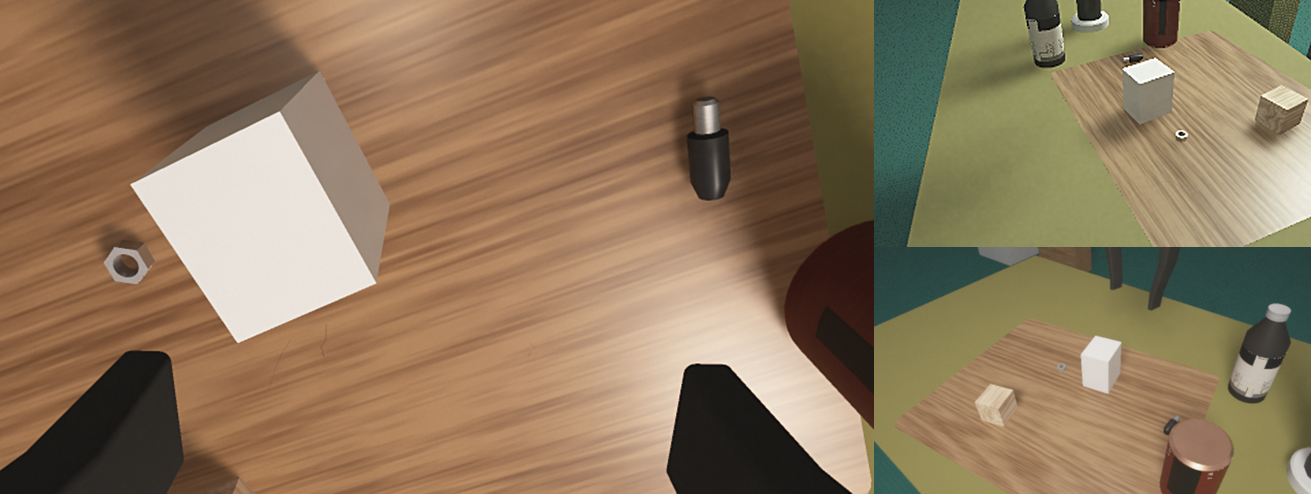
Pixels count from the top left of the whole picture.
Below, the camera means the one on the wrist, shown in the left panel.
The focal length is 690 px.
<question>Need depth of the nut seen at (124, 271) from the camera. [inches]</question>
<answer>11.7 in</answer>
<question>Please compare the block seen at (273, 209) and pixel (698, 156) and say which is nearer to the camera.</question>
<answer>the block seen at (273, 209)</answer>
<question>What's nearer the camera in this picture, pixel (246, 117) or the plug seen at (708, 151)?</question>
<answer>pixel (246, 117)</answer>
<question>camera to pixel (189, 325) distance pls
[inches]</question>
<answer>12.4 in</answer>
